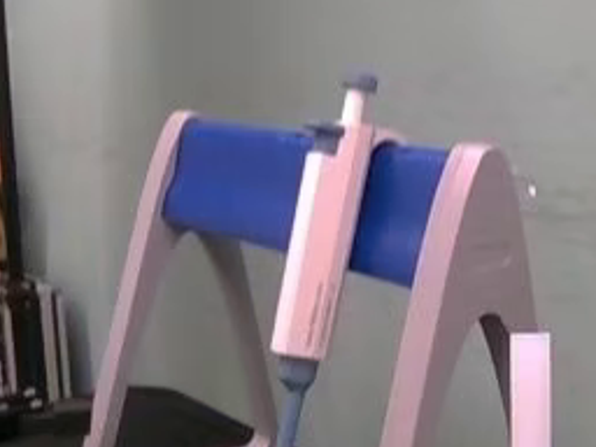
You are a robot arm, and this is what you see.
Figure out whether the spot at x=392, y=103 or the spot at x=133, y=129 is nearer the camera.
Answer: The spot at x=392, y=103
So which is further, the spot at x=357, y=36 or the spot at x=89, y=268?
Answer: The spot at x=89, y=268
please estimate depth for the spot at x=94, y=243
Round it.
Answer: 6 feet
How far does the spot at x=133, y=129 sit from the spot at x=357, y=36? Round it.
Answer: 2 feet
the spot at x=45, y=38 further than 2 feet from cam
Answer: Yep
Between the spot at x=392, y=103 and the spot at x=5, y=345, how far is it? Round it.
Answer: 3 feet
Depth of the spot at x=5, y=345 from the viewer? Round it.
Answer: 6 feet
